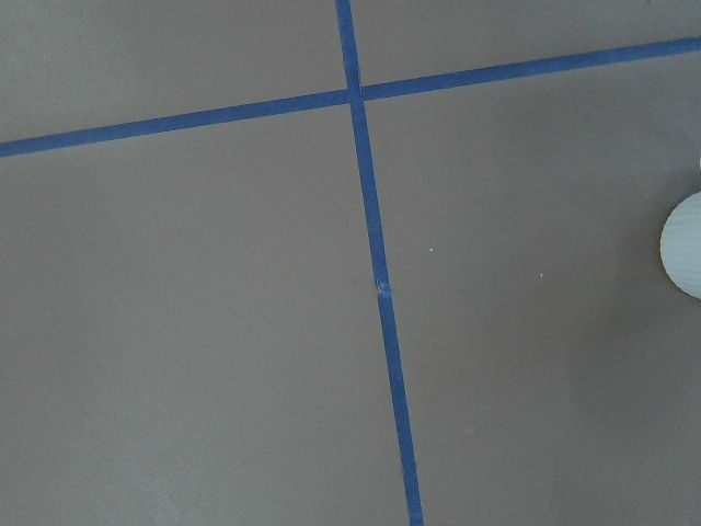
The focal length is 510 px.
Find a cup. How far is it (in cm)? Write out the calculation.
Location: (684, 246)
Endpoints: (680, 203), (680, 288)
Size in pixels = 288 - 203 = 85 px
True size ≈ 5.9 cm
Depth = focal length · true size / size in pixels = 510 · 5.9 / 85 = 35.4 cm
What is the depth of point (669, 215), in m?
0.35
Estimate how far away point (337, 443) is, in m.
0.37
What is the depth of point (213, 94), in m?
0.35
